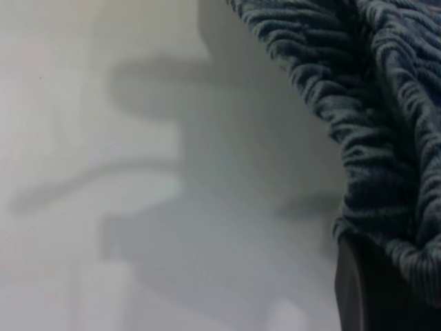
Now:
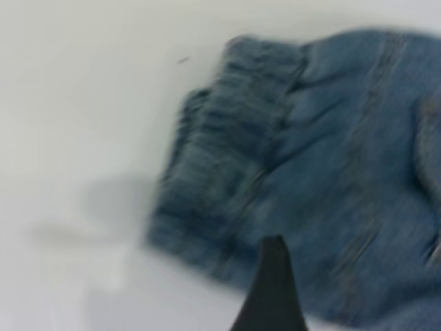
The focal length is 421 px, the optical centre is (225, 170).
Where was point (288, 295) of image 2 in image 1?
on the gripper
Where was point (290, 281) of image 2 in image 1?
on the gripper
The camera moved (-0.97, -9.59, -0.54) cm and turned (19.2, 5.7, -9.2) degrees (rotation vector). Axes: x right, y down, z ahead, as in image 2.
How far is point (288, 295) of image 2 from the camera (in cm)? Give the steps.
Same point in image 1: it moves with the camera, so can't triangulate
Depth by eye ≈ 9.4 cm
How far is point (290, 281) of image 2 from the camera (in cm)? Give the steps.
Same point in image 1: it moves with the camera, so can't triangulate
Depth by eye ≈ 10.0 cm
